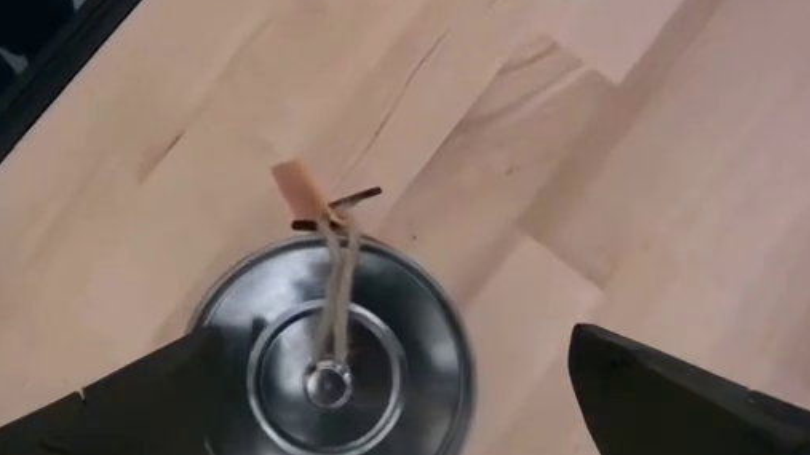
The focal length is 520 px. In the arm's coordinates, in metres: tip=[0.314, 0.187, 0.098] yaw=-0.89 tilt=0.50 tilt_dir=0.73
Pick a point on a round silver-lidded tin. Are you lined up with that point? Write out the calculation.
Round silver-lidded tin: at (334, 441)
Going straight down, the gripper lands at: (383, 341)
Offset right in the image: about -0.019 m
Offset up in the image: about -0.040 m
Image right, in the arm's axes = (cos(yaw), sin(yaw)) = (cos(-0.89), sin(-0.89)) = (0.629, -0.777)
Image up, in the arm's axes = (-sin(yaw), cos(yaw)) = (0.777, 0.629)
Move = offset right * image right + offset up * image up = -0.019 * (0.629, -0.777) + (-0.040) * (0.777, 0.629) = (-0.043, -0.010) m
New position = tip + move = (0.314, 0.187) + (-0.043, -0.010) = (0.271, 0.177) m
Distance to move = sqrt((-0.043)^2 + (-0.010)^2) = 0.044 m
Lined up (within 0.02 m)? 0.044 >= 0.02, so no
